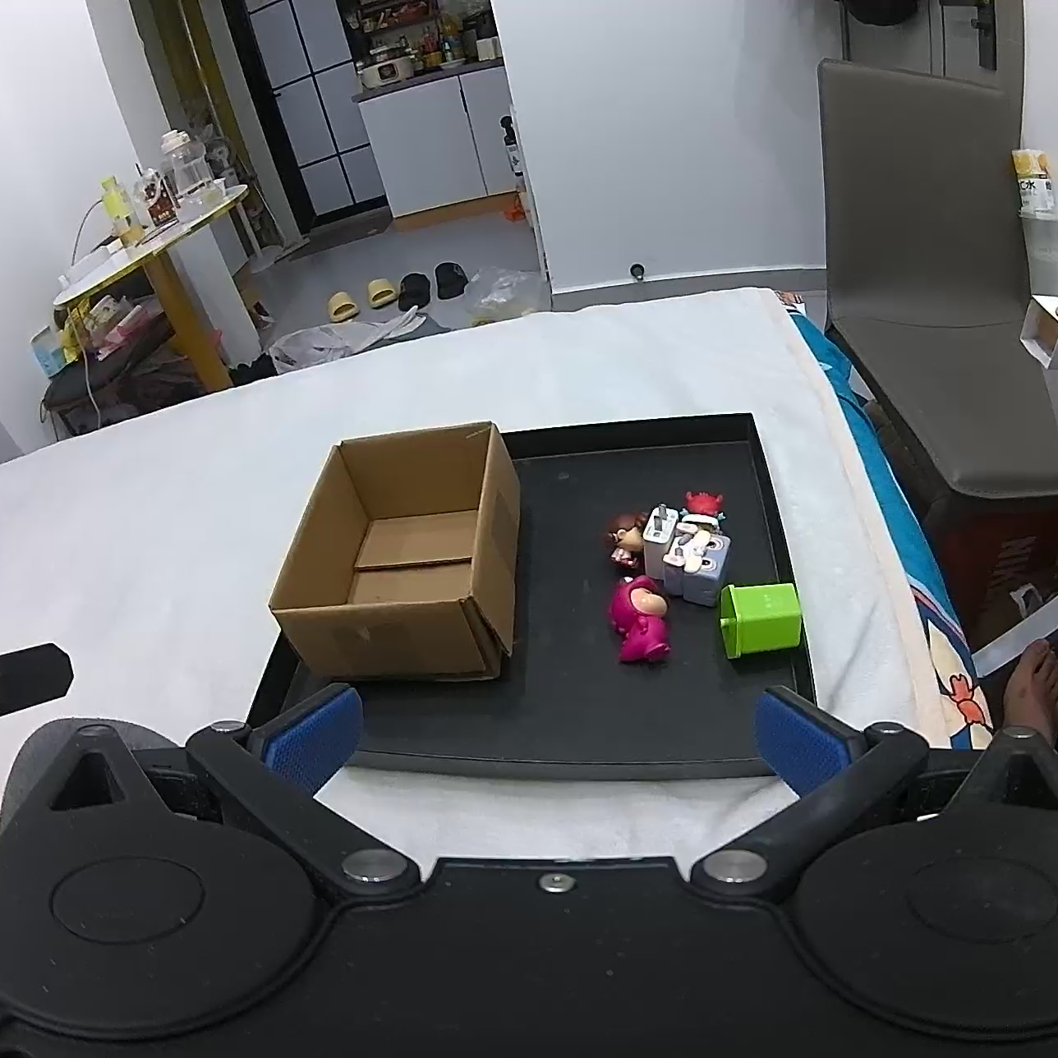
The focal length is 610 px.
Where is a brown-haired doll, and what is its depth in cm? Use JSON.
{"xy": [627, 528], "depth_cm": 47.4}
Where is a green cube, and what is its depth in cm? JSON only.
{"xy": [760, 617], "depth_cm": 38.5}
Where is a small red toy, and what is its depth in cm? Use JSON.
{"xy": [696, 502], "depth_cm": 49.8}
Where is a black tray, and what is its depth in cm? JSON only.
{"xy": [563, 710], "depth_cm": 41.7}
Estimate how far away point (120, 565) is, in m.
0.629
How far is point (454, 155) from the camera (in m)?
2.302
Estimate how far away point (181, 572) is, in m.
0.596
